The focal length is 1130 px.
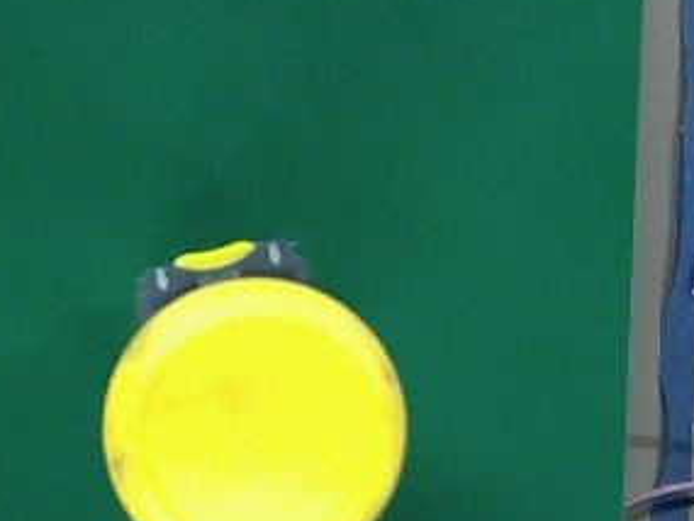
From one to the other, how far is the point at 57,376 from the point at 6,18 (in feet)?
0.220

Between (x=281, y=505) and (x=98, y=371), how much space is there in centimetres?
6.7

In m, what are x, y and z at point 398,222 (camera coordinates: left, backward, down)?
(-0.009, -0.215, -0.007)

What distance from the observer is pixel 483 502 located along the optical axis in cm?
22.2

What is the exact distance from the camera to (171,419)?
154mm

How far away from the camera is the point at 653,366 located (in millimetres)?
299

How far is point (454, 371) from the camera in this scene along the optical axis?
219 mm

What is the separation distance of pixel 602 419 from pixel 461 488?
30mm

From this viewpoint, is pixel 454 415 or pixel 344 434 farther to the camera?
pixel 454 415

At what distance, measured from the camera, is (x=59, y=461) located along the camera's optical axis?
211 millimetres

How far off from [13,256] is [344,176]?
2.51 inches

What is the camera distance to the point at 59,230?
20.7 cm

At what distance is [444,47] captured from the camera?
213 millimetres

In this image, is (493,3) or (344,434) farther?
(493,3)

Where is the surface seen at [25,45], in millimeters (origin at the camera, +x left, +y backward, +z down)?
(59, -203, -40)

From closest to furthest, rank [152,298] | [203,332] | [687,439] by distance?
[203,332]
[152,298]
[687,439]

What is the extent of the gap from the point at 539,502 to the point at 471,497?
0.043 feet

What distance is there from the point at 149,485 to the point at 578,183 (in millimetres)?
105

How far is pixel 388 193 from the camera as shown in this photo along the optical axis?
215mm

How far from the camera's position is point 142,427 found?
0.154 metres

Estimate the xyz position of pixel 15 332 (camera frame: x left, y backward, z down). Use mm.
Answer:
(62, -207, 14)

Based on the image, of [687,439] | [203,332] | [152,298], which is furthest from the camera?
[687,439]
